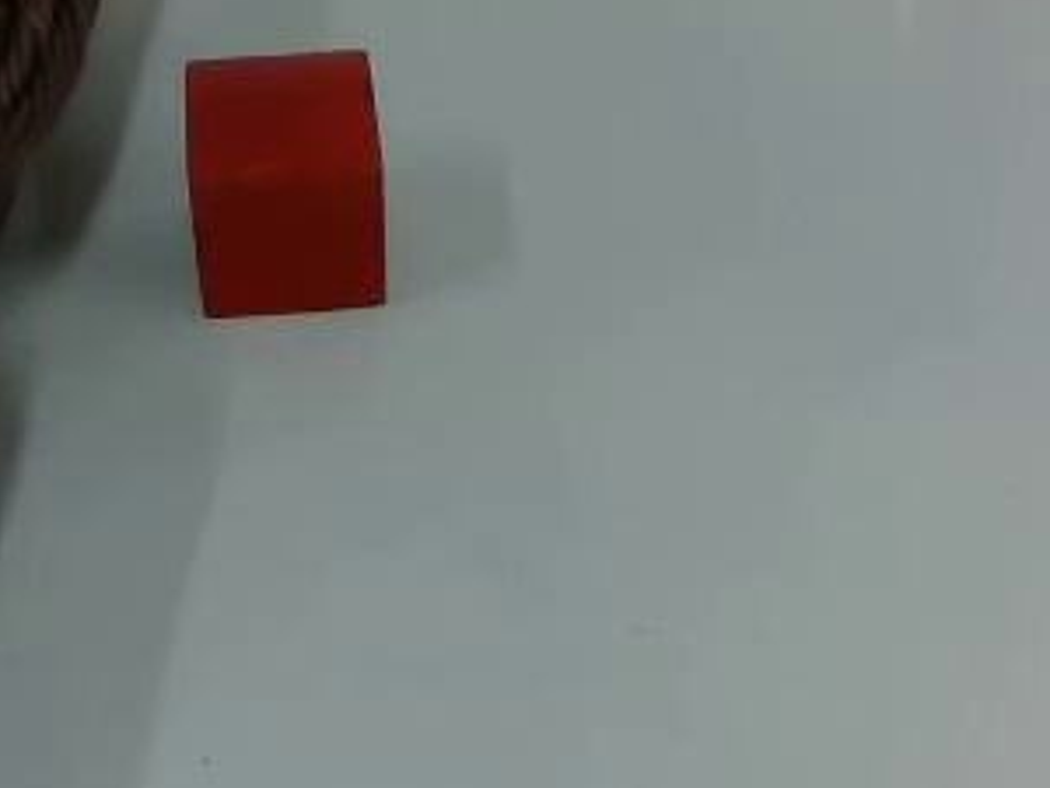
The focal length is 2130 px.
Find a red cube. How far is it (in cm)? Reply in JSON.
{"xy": [288, 176], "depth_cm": 54.0}
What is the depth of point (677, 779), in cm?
47.3
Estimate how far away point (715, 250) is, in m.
0.586
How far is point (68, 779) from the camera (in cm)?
47.8
